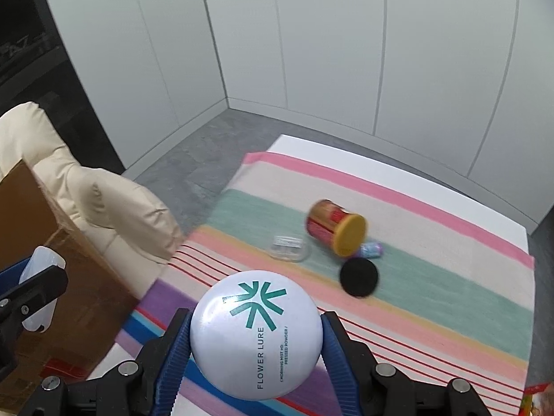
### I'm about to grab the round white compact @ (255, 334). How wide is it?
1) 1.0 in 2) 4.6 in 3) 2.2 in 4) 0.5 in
3) 2.2 in

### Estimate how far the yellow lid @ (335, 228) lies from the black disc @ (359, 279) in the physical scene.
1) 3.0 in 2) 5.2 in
1) 3.0 in

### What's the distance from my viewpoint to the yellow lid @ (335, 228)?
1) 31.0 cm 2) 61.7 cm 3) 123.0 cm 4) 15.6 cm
1) 31.0 cm

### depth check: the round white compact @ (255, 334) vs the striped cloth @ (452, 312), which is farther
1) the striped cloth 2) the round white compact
1) the striped cloth

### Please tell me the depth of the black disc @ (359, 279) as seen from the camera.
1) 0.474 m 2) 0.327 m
2) 0.327 m

